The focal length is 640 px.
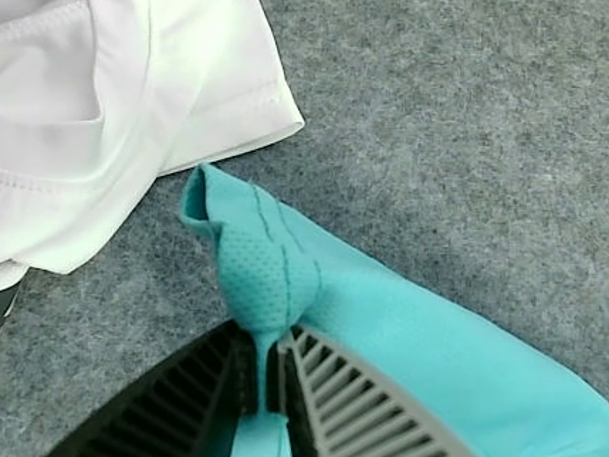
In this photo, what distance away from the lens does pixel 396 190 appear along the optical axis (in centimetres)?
22.8

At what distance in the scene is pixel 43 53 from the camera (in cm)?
20.0

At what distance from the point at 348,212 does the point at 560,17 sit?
0.112 m

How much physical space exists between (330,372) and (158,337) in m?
0.113

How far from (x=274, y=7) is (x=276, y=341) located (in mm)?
144

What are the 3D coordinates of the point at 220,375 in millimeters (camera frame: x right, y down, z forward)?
(-15, 26, 113)

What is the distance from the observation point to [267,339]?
128 mm

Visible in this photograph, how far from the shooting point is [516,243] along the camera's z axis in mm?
233

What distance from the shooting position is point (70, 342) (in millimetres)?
206

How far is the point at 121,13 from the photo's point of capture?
8.20 inches

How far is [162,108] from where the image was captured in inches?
8.30

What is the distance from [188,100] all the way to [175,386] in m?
0.128

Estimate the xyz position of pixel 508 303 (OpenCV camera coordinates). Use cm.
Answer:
(7.2, 2.6, 23.1)

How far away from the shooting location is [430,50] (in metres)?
0.240

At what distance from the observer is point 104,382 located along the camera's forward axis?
207 millimetres

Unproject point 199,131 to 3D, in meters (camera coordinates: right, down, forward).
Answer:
(-0.036, -0.033, 0.218)

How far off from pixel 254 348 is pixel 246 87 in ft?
0.398
